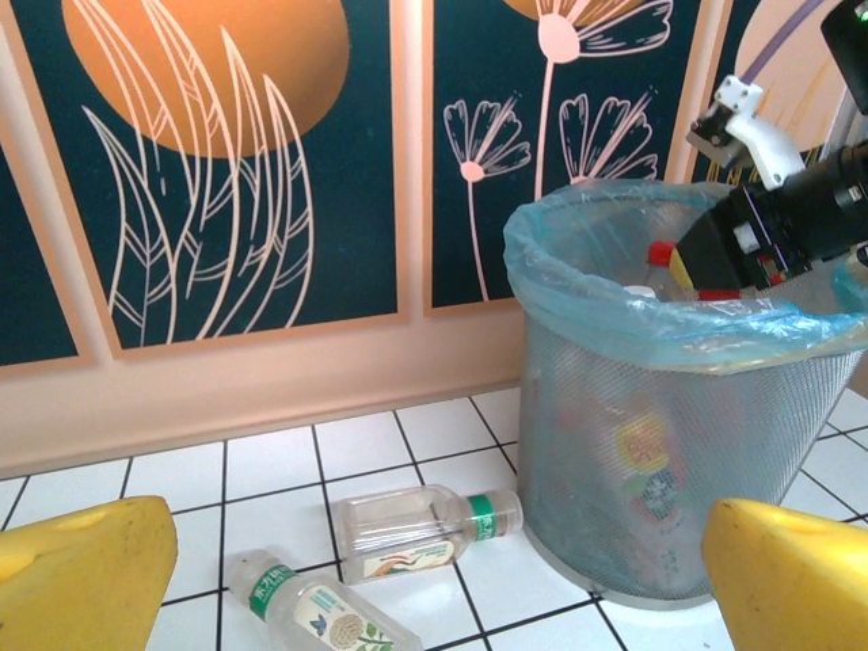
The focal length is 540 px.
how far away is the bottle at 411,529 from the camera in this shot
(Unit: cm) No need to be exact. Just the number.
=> 46
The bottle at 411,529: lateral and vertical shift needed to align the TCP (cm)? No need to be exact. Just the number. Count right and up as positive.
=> (-2, -28)
